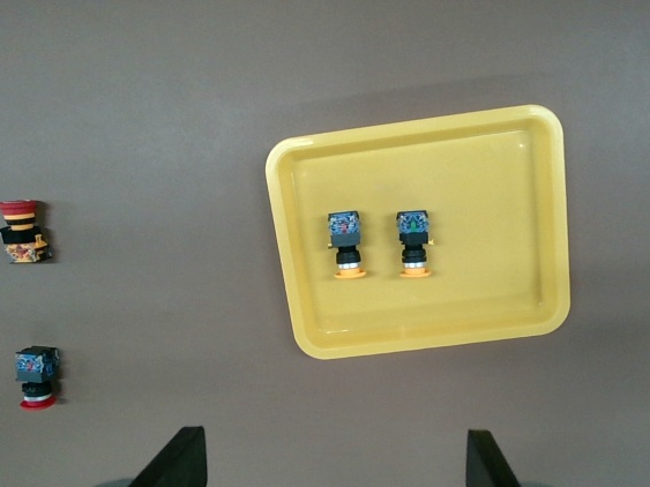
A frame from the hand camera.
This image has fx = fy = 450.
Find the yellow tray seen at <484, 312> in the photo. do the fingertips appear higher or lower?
lower

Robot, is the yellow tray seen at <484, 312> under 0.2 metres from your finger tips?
no

